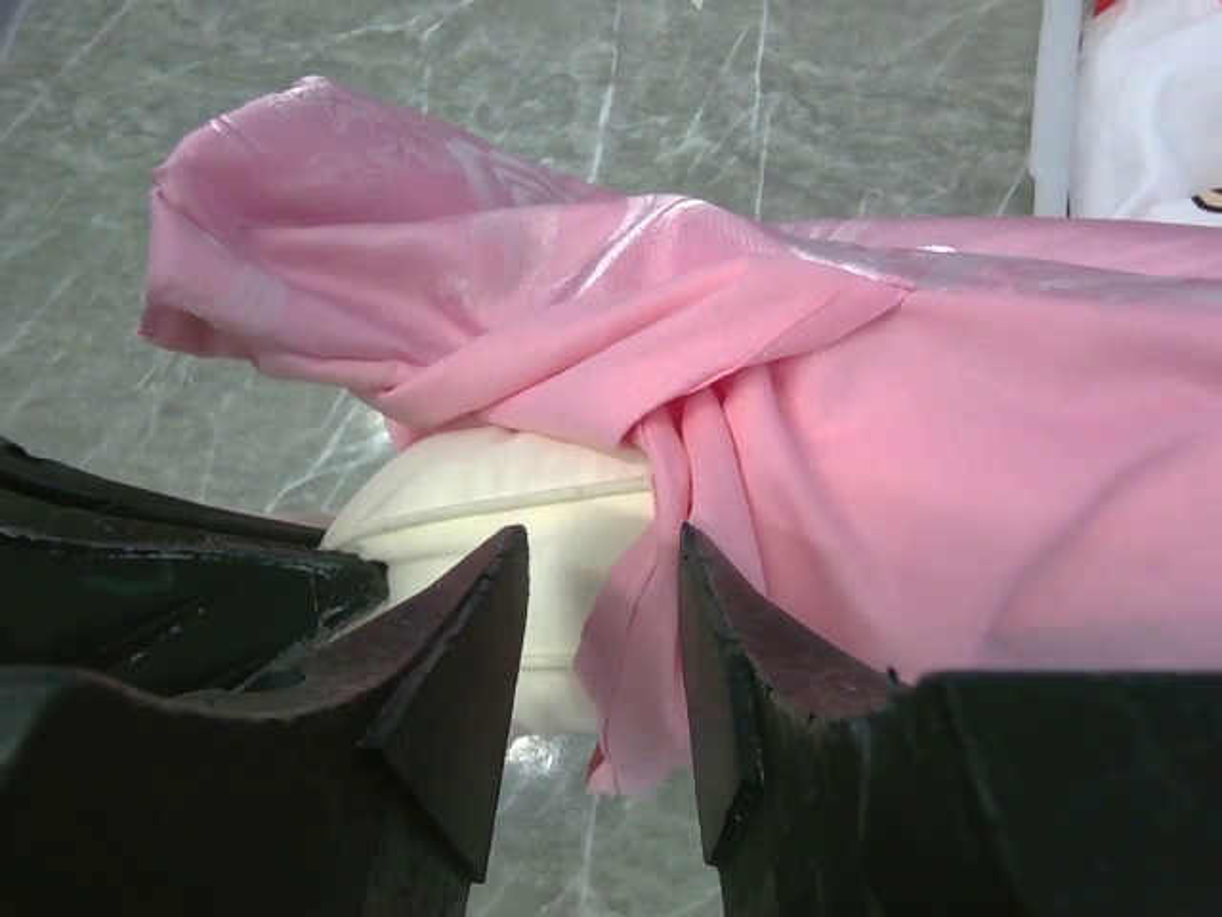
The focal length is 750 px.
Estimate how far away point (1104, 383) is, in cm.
15.6
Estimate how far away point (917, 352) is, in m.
0.17
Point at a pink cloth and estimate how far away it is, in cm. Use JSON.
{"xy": [951, 453], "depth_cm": 16.0}
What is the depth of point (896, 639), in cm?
15.5
